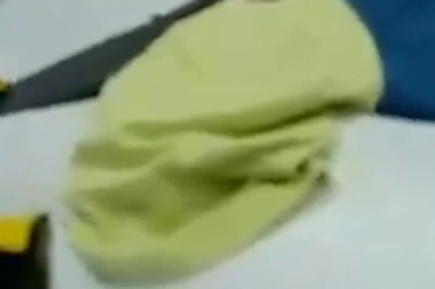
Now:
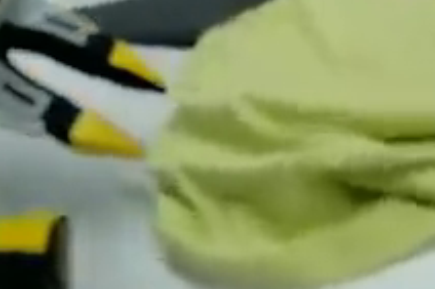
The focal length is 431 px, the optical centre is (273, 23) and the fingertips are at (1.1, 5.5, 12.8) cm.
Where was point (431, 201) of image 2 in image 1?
[284, 179]
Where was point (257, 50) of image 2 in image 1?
[138, 85]
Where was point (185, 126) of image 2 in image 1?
[82, 160]
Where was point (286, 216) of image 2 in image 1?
[164, 215]
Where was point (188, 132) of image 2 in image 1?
[85, 165]
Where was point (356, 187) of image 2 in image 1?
[223, 179]
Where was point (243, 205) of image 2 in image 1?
[133, 213]
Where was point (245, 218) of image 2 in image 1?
[135, 223]
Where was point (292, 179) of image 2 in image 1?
[164, 183]
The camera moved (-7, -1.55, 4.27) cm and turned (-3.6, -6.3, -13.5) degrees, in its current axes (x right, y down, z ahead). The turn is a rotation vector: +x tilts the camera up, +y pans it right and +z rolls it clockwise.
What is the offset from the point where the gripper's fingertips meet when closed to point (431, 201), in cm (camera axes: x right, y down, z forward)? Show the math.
Same point in image 1: (284, 179)
Lens distortion: too large to triangulate
Depth ≈ 20.0 cm
Right of the camera ≈ 8.3 cm
Down from the camera ≈ 9.3 cm
From the fingertips = (right, down, depth) - fingertips = (8.3, 9.3, 20.0) - (1.1, 5.5, 12.8) = (7.2, 3.8, 7.2) cm
Would the fingertips close on that exact spot? no
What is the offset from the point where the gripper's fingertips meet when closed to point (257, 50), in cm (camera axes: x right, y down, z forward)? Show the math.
Same point in image 1: (138, 85)
Lens distortion: too large to triangulate
Depth ≈ 36.9 cm
Right of the camera = (x - centre x) × depth / focal length = (257 - 273) × 36.9 / 431 = -1.4 cm
Down from the camera = (y - centre y) × depth / focal length = (50 - 23) × 36.9 / 431 = 2.3 cm
From the fingertips = (right, down, depth) - fingertips = (-1.4, 2.3, 36.9) - (1.1, 5.5, 12.8) = (-2.5, -3.2, 24.1) cm
Would the fingertips close on that exact spot? no
